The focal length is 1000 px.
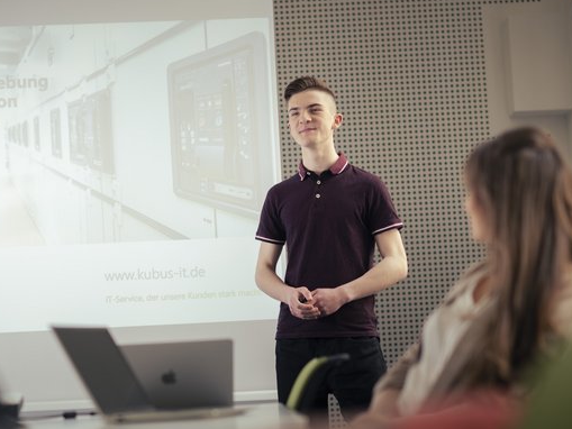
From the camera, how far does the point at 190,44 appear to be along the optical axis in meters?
5.10

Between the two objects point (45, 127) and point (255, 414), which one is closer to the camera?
point (255, 414)

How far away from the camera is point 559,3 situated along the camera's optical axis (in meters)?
5.32

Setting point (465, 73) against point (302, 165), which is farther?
point (465, 73)

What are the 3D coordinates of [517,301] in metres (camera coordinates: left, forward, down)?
(-0.36, 1.56, 0.14)

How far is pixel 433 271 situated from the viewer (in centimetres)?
520

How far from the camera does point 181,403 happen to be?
2.53m

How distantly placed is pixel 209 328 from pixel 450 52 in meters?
1.91

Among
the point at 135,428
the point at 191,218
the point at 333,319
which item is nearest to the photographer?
the point at 135,428

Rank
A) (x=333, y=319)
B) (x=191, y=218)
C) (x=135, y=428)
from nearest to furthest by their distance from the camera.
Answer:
(x=135, y=428)
(x=333, y=319)
(x=191, y=218)

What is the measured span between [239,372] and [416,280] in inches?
40.8

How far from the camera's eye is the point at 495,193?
1.69 m

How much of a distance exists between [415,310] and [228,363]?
2804 millimetres

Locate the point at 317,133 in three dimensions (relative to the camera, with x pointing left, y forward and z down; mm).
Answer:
(-126, 4008, -326)

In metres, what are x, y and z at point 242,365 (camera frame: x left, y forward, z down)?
(0.22, 4.94, 0.75)

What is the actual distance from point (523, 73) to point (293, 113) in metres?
1.70

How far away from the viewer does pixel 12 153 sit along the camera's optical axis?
507cm

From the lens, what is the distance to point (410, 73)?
523cm

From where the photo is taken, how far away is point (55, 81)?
5.11 m

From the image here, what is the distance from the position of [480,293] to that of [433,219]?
11.1 ft

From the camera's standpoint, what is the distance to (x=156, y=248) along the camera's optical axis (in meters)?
4.98

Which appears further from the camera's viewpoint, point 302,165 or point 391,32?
point 391,32

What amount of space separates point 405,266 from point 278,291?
51 centimetres
